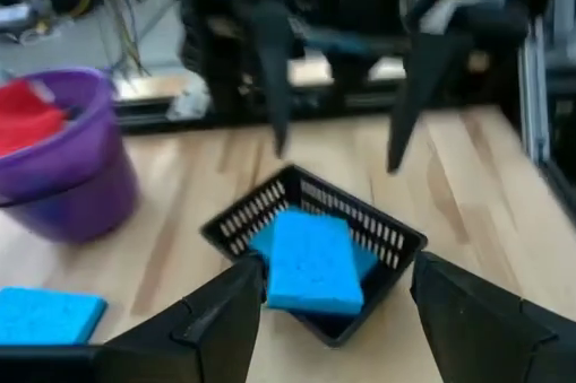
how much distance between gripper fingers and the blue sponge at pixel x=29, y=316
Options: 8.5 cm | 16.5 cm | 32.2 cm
32.2 cm

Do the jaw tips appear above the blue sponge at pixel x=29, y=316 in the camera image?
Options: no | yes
yes

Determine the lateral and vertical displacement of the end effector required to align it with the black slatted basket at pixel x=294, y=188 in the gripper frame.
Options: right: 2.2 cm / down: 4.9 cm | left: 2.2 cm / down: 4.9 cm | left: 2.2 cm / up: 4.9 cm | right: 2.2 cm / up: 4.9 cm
left: 2.2 cm / down: 4.9 cm

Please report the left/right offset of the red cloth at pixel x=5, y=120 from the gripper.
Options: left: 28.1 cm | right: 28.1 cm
left: 28.1 cm

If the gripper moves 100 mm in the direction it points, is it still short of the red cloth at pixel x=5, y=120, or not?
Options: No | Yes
Yes

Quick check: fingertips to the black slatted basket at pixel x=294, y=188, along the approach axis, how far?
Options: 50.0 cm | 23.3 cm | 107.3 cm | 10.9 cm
23.3 cm

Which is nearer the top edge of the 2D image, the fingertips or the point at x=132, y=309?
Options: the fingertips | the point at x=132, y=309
the fingertips

